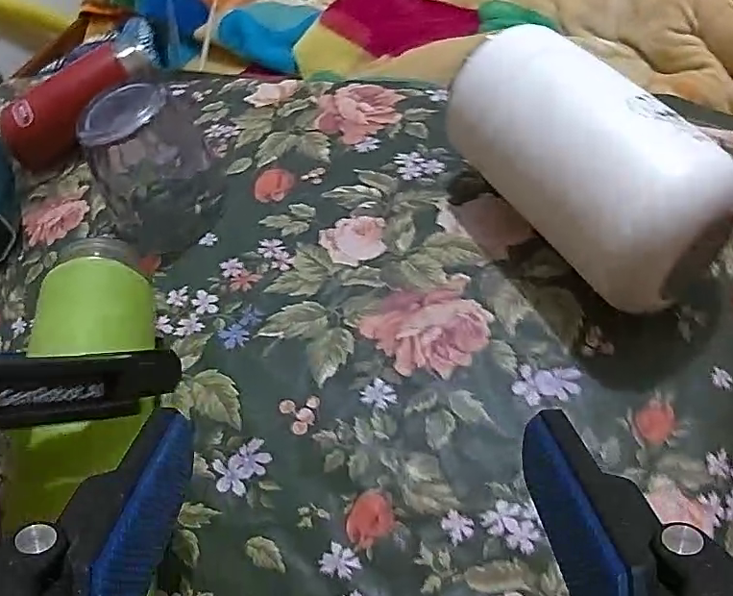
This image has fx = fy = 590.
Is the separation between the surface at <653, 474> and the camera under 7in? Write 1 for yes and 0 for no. 0
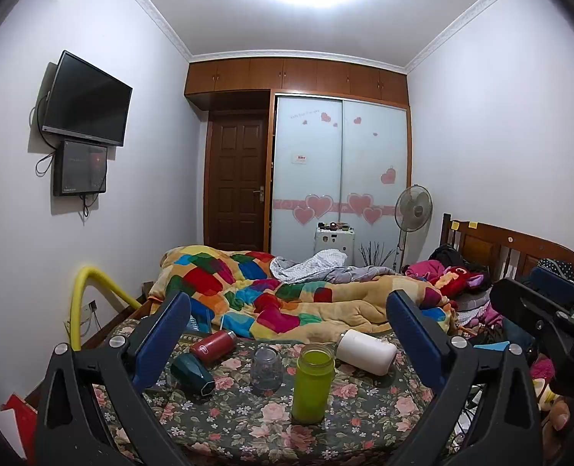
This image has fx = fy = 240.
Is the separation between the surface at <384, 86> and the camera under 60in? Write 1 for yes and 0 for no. 0
